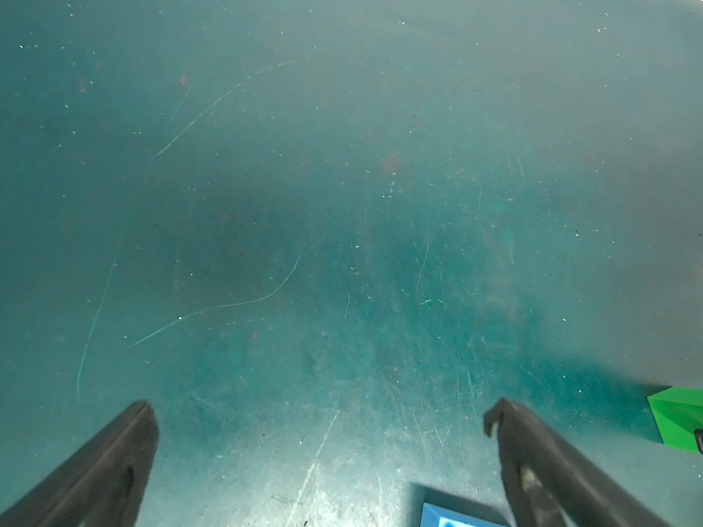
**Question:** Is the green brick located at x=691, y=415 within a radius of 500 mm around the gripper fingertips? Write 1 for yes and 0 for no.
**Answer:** 1

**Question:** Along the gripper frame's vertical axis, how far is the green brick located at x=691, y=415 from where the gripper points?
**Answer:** 126 mm down

